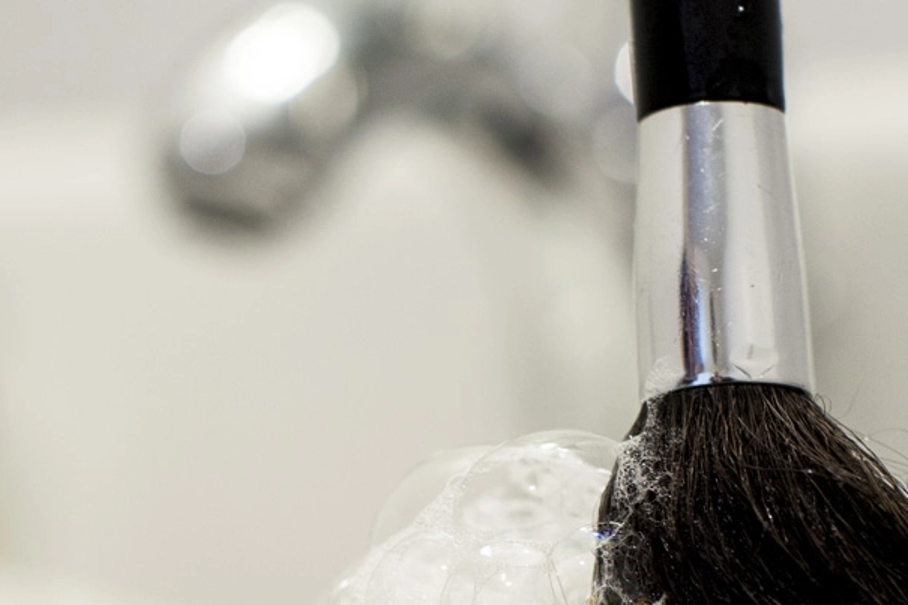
camera range to the silver ferrule (m): 0.170
the silver ferrule near (719, 251) ↔ the surface at (658, 476) distance (m): 0.021
the surface at (715, 533) camera distance (m): 0.160
measured distance the brush bristle near (773, 521) to the surface at (745, 452) (m): 0.007
the brush bristle depth from viewpoint (m): 0.159
the surface at (739, 179) camera distance (m): 0.171
depth reading for the surface at (658, 476) (m): 0.165
